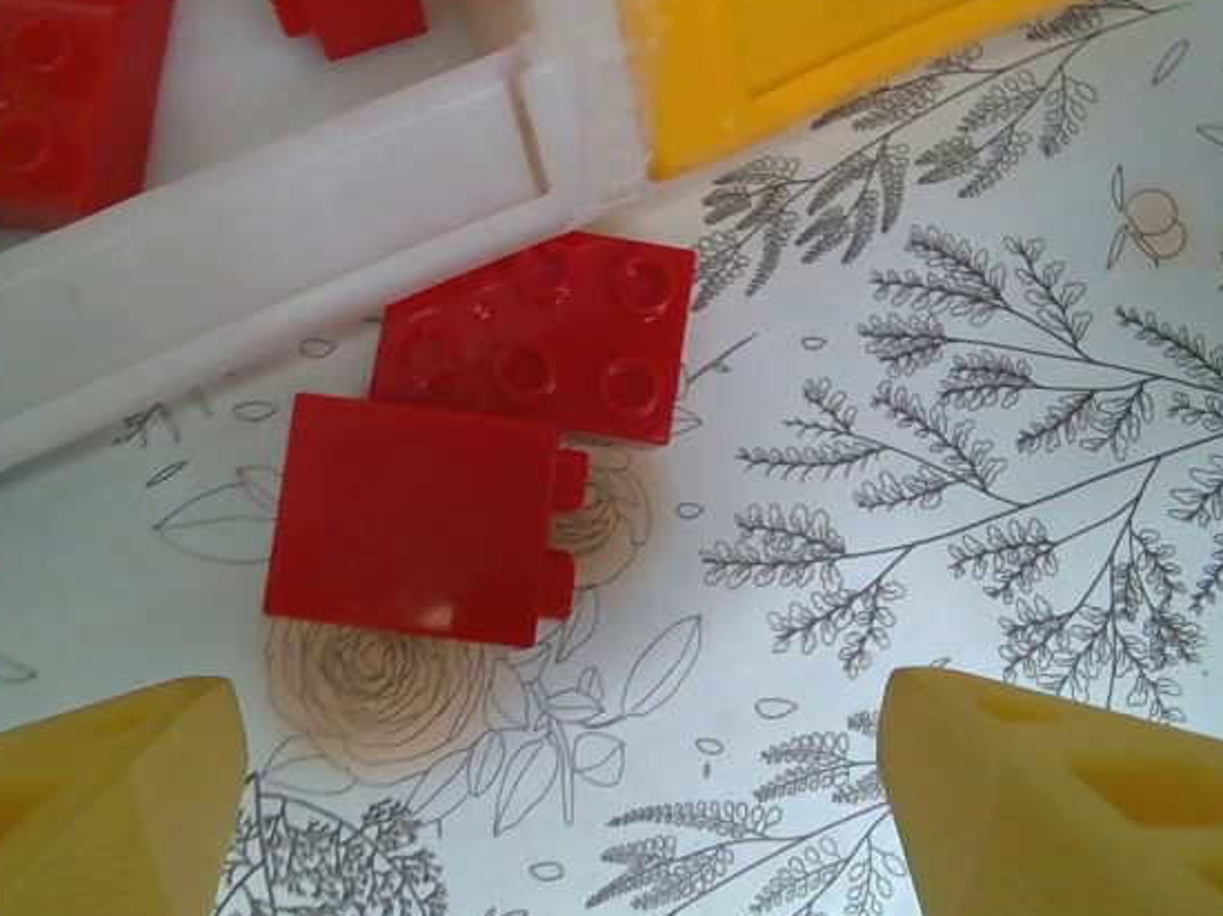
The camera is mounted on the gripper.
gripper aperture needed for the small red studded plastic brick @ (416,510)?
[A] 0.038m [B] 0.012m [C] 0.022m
A
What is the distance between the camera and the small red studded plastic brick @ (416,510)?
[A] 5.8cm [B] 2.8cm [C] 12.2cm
C
